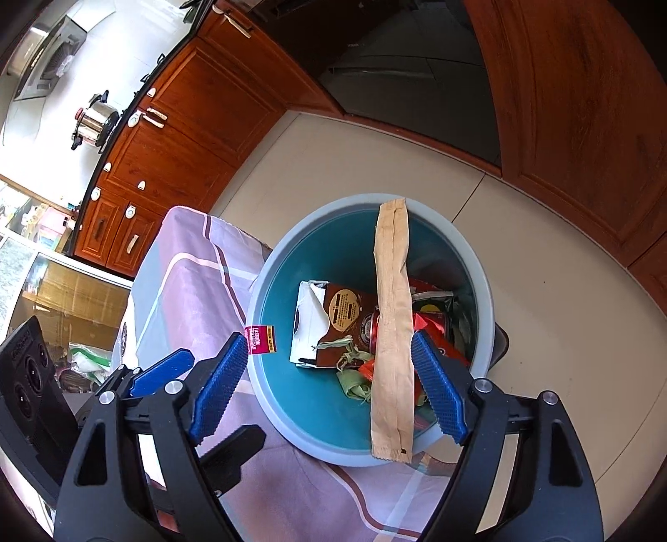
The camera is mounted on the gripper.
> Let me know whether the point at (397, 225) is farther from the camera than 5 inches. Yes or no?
Yes.
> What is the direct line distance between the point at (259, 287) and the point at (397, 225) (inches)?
6.3 inches.
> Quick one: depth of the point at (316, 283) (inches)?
11.7 inches.
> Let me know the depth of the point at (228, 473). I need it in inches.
2.9 inches.
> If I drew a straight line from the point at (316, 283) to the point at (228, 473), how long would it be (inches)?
9.2 inches.
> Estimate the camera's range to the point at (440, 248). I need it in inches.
8.2 inches.
